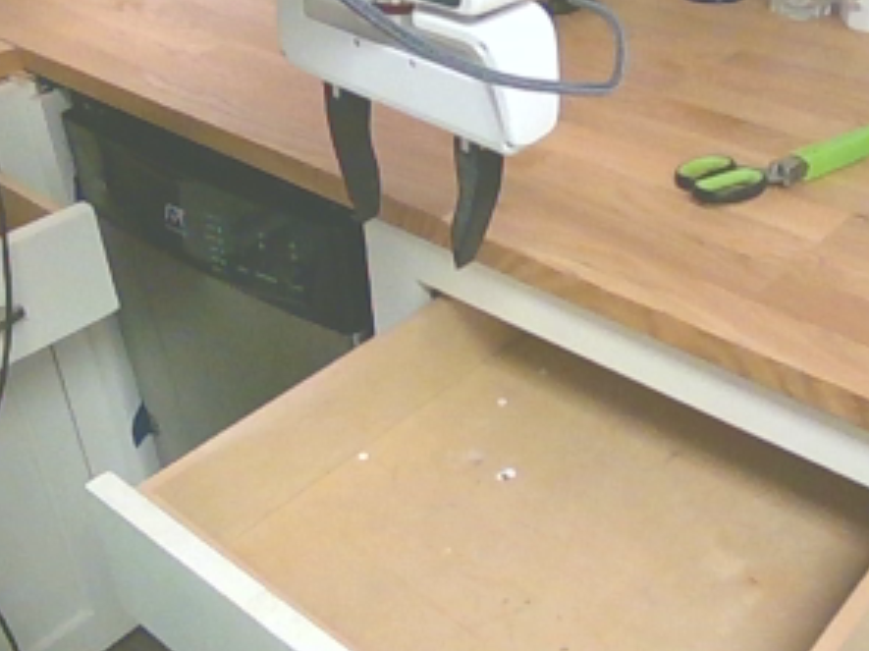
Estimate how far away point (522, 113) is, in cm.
59.7
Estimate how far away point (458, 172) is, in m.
0.658
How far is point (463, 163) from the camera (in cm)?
65.1
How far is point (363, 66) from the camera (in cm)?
66.2
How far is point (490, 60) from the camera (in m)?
0.582
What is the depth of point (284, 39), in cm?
70.1
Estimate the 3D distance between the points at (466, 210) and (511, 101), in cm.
9.8
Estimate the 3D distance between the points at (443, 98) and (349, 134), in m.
0.107
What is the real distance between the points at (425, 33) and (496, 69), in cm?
5.9
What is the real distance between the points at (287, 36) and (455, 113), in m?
0.142
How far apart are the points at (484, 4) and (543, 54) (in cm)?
4.9
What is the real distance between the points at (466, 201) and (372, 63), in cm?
9.7
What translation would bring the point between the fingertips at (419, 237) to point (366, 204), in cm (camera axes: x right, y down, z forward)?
-3.5, -2.1, 0.9
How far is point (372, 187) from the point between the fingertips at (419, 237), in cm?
4.6
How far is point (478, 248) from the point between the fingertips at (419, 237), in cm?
5.0
